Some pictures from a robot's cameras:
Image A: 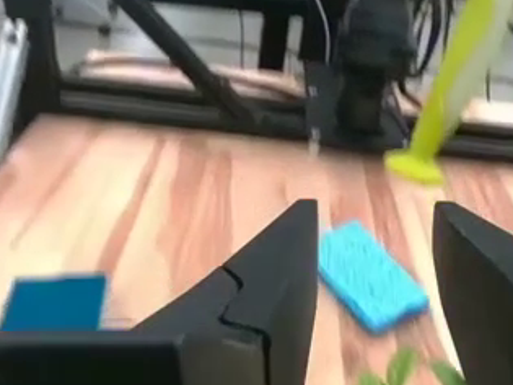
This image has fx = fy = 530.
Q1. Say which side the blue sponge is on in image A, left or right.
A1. Right

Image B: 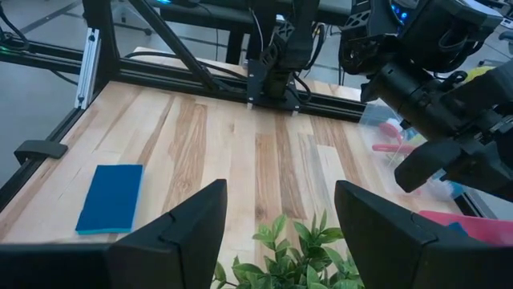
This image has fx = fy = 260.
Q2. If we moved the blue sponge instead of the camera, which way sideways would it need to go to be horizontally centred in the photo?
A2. Right

